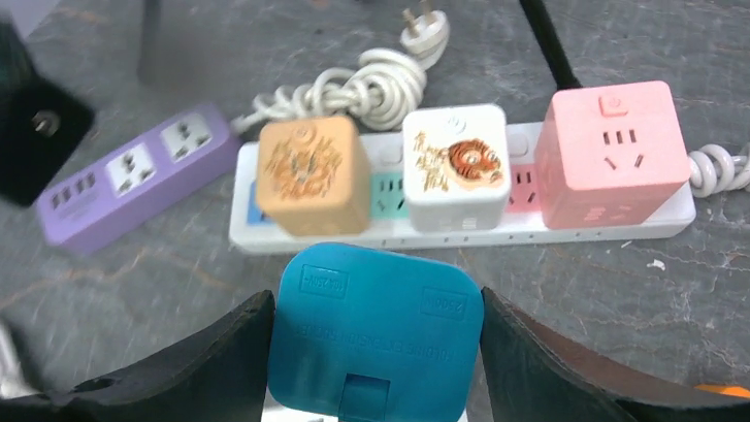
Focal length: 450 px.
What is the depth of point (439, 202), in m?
0.232
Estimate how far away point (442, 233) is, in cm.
28.5
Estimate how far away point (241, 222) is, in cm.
30.9
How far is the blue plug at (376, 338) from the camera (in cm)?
13.6
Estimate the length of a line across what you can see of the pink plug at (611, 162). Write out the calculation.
Actual span ~ 7.9 cm
Edge pixels: (604, 87), (618, 225)
Span in pixels = sqrt((618 - 604)**2 + (225 - 87)**2) = 139 px
